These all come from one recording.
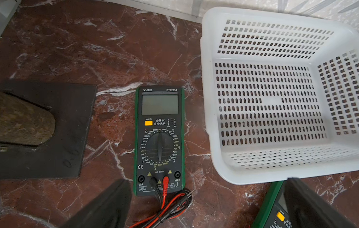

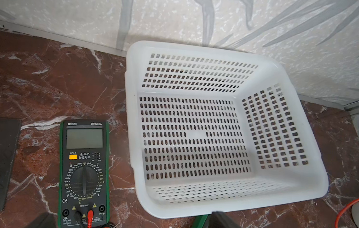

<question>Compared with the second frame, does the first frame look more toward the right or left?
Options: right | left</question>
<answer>left</answer>
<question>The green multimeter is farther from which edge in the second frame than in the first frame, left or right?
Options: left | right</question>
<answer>right</answer>
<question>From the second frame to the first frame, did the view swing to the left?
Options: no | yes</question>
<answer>yes</answer>
